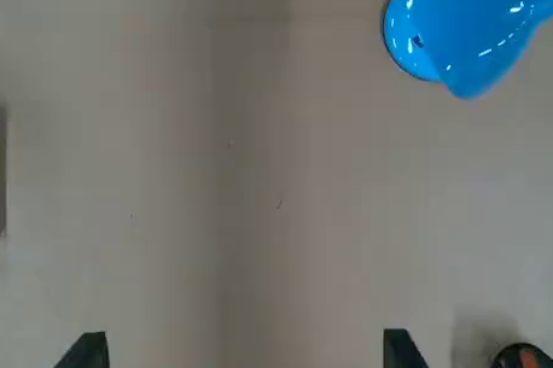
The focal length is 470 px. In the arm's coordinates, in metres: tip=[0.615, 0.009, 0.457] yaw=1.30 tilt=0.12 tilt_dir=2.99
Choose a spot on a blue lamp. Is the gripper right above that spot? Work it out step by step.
Blue lamp: at (469, 4)
Going straight down, the gripper lands at: (275, 212)
Gap right in the image ≈ 0.125 m
Gap up in the image ≈ 0.155 m
Image right, in the arm's axes = (cos(yaw), sin(yaw)) = (cos(1.30), sin(1.30)) = (0.267, 0.964)
Image up, in the arm's axes = (-sin(yaw), cos(yaw)) = (-0.964, 0.267)
Move = gap right × image right + gap up × image up = 0.125 × (0.267, 0.964) + 0.155 × (-0.964, 0.267) = (-0.116, 0.162) m
Target = tip + move = (0.615, 0.009) + (-0.116, 0.162) = (0.499, 0.171) m
Length of the move = √((-0.116)² + 0.162²) = 0.199 m
Lined up (within 0.02 m)? 0.199 ≥ 0.02, so no
